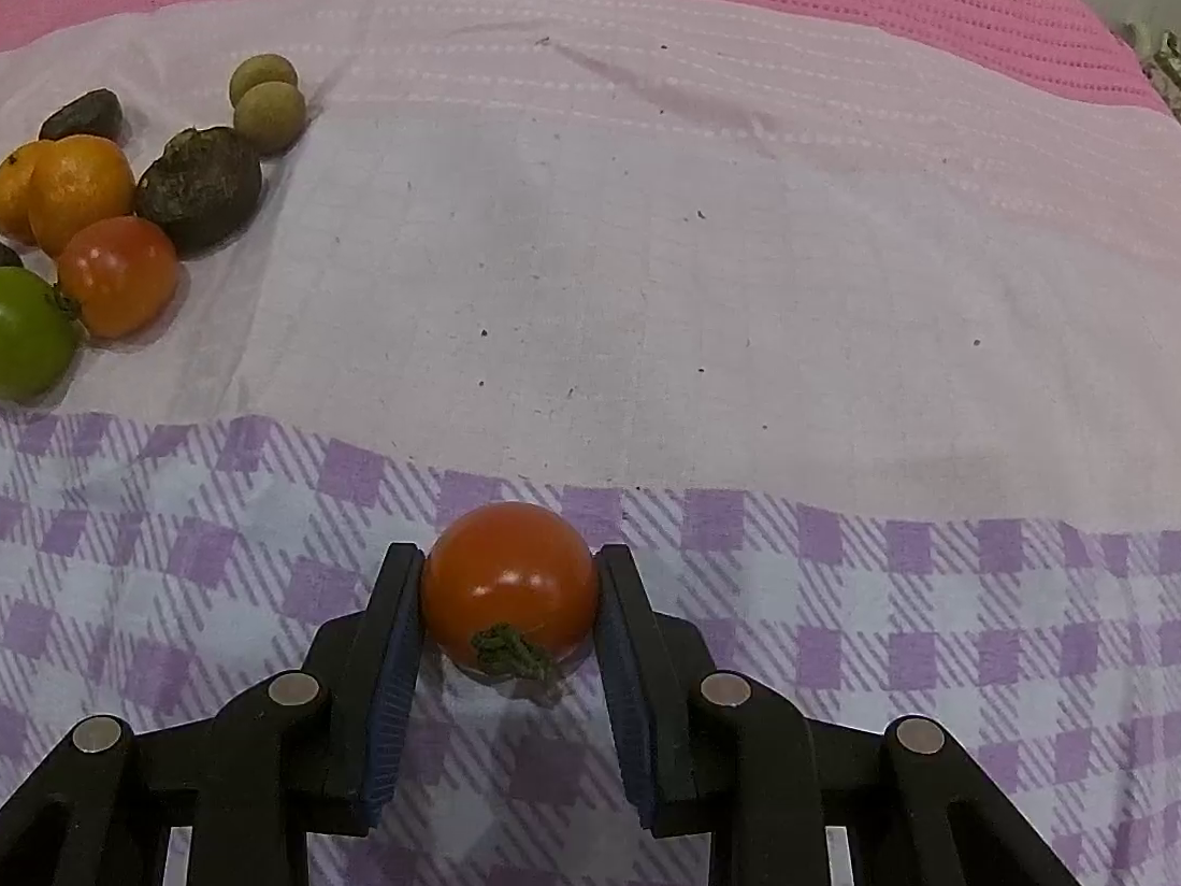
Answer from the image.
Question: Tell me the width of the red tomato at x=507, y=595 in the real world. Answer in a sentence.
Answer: The red tomato at x=507, y=595 has a width of 1.1 inches.

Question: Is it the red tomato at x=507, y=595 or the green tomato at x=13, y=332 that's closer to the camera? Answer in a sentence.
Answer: Of the red tomato at x=507, y=595 and the green tomato at x=13, y=332, nearest the camera position is the red tomato.

